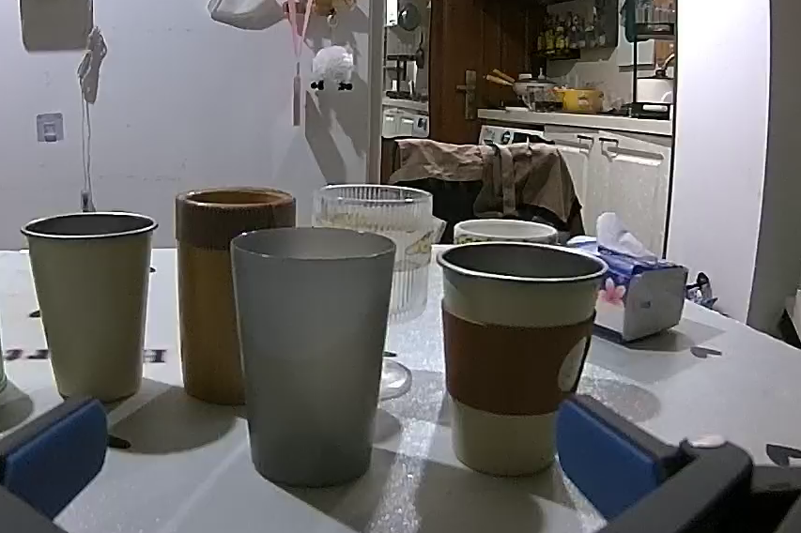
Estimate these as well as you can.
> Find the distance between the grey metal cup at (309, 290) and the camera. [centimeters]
Roughly 30.0 cm from the viewpoint.
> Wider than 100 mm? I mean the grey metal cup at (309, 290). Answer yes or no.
no
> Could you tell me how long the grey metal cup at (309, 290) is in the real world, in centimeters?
Looks like 13.3 cm.
